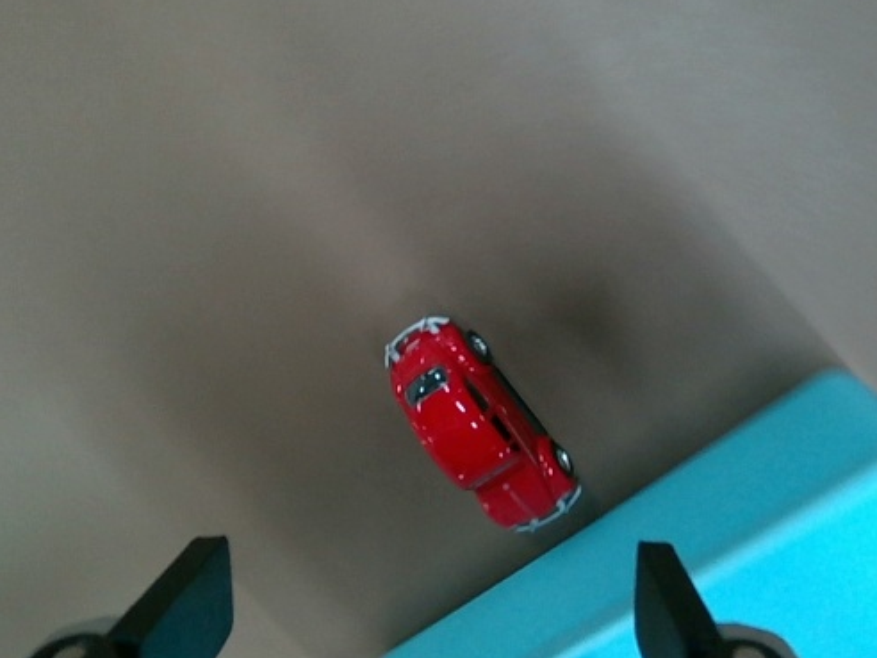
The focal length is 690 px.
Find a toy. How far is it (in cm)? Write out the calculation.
Pixel: (471, 419)
Opposite edges: (407, 330), (548, 521)
Size in the image = sqrt((548 - 407)^2 + (521 - 330)^2) = 237 px
Physical size: about 11.2 cm
Distance from the camera = focal length * physical size / size in the image = 690 * 11.2 / 237 = 32.6 cm
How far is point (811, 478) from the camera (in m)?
0.24
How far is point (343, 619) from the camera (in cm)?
39.1
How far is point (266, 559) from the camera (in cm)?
39.0
